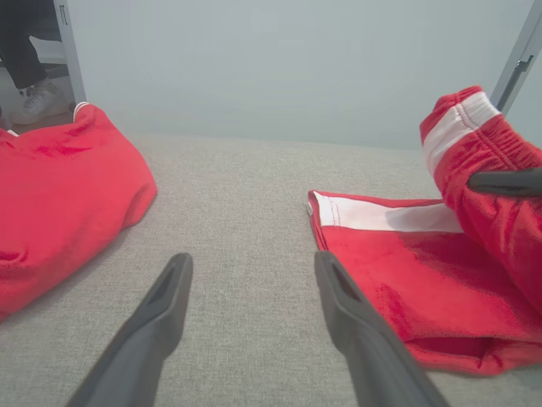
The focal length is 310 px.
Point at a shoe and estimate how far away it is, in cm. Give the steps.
Pixel: (46, 104)
Edge pixels: (30, 87), (41, 119)
Apparent span = sqrt((41 - 30)^2 + (119 - 87)^2) = 34 px
Physical span ≈ 15.2 cm
Depth = focal length * physical span / apparent span = 310 * 15.2 / 34 = 138.6 cm
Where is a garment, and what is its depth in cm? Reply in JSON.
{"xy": [479, 268], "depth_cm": 22.7}
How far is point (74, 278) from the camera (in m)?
0.22
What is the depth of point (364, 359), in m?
0.07
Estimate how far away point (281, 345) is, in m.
0.19
